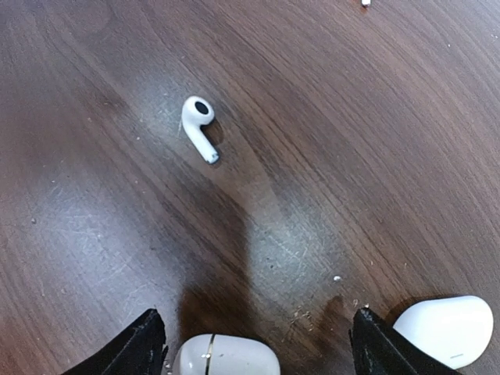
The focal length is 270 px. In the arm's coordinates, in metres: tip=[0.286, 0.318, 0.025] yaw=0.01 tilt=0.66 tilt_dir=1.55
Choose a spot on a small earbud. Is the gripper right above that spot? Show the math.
Small earbud: pixel (198, 113)
Going straight down, the gripper lands at: (257, 318)
Gap right in the picture ≈ -0.024 m
Gap up in the picture ≈ 0.088 m
Picture right, in the arm's axes = (cos(yaw), sin(yaw)) = (cos(0.01), sin(0.01)) = (1.000, 0.010)
Picture up, in the arm's axes = (-sin(yaw), cos(yaw)) = (-0.010, 1.000)
Move = gap right · picture right + gap up · picture up = -0.024 · (1.000, 0.010) + 0.088 · (-0.010, 1.000) = (-0.025, 0.088) m
New position = tip + move = (0.286, 0.318) + (-0.025, 0.088) = (0.261, 0.406) m
Length of the move = √((-0.025)² + 0.088²) = 0.091 m
Lined up (within 0.02 m)? 0.091 ≥ 0.02, so no
